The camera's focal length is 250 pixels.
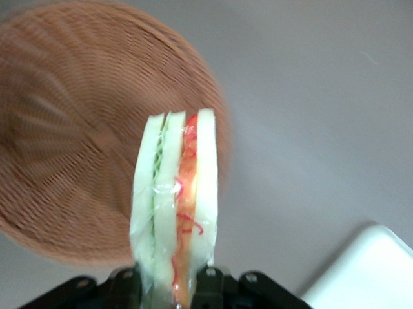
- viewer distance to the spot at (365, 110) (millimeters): 353
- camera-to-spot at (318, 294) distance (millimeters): 387
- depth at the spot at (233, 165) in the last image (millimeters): 345
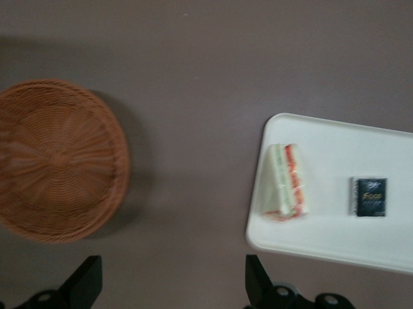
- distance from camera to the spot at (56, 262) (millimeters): 497
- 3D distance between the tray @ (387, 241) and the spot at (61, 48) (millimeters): 730
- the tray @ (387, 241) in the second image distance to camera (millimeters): 476
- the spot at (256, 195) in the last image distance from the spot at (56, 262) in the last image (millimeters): 418
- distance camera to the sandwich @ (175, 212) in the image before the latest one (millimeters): 121
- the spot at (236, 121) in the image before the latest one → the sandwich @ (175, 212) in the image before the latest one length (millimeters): 235
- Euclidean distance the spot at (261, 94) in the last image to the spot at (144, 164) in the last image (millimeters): 261
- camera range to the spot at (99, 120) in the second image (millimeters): 468
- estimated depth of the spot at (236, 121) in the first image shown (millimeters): 337
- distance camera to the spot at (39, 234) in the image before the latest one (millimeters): 281
